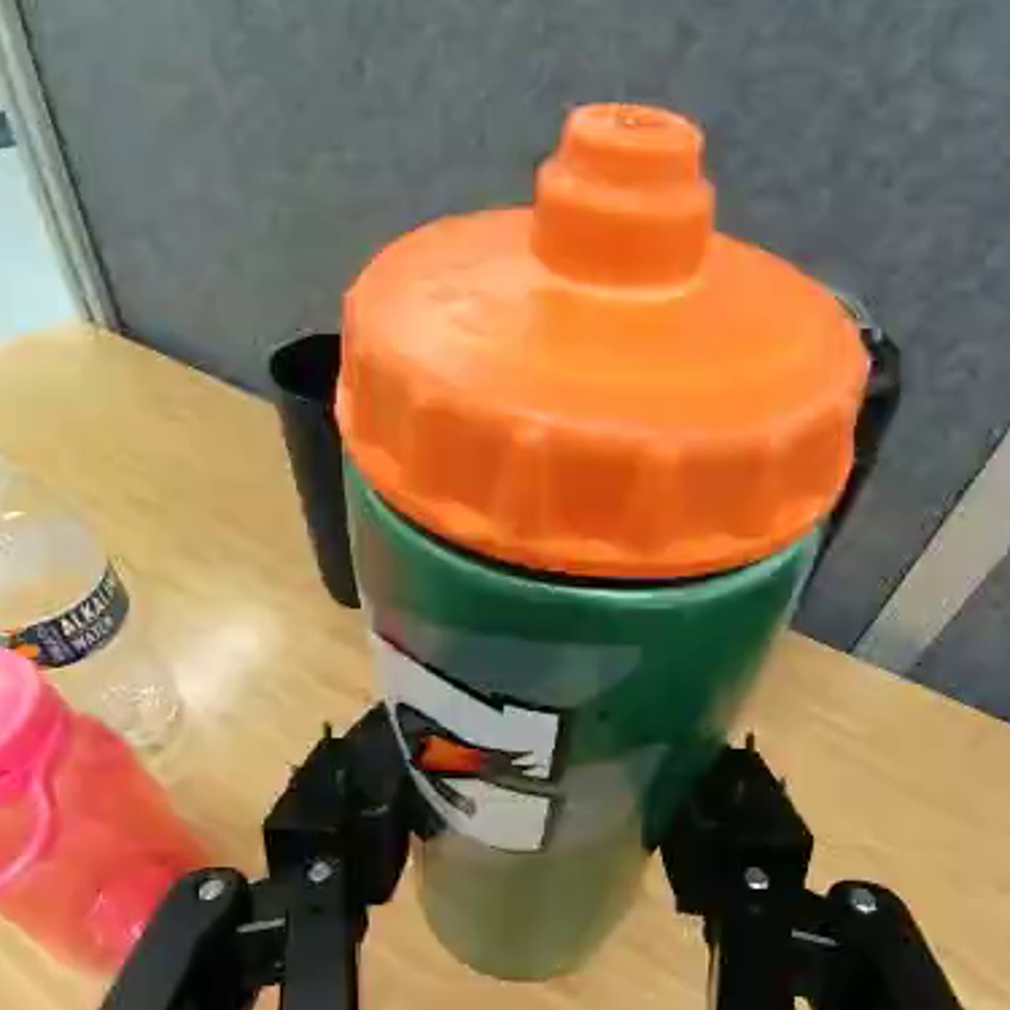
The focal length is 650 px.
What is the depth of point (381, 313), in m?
0.07
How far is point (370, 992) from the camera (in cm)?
30.2
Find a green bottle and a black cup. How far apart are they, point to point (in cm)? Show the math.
Green bottle: pixel (599, 394), depth: about 6.2 cm
Black cup: pixel (305, 367), depth: about 38.7 cm
Offset in the image plane: about 18.8 cm
Depth offset = 38.7 - 6.2 = 32.5 cm
Total distance = sqrt(offset in the image plane^2 + depth offset^2) = sqrt(18.8^2 + 32.5^2) = 37.5 cm
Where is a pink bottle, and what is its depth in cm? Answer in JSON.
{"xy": [36, 806], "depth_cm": 20.2}
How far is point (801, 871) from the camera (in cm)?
12.6
